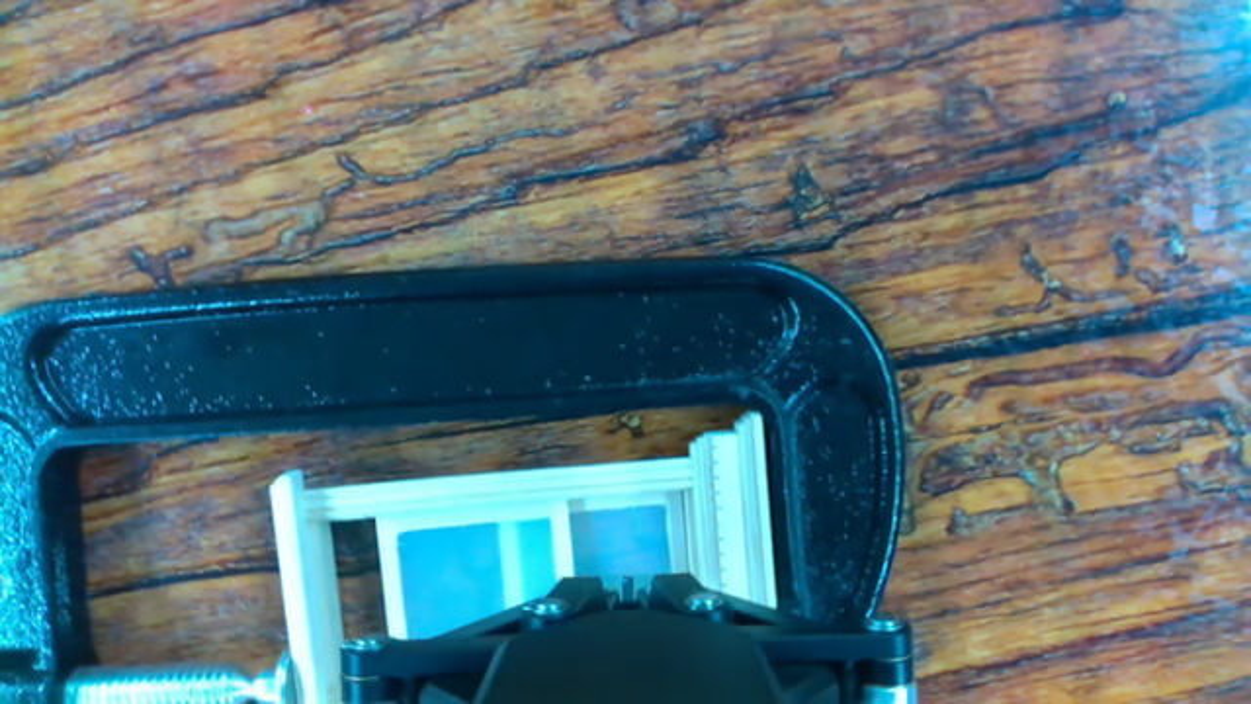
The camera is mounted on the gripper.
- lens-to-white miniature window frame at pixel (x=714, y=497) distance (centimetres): 26.2
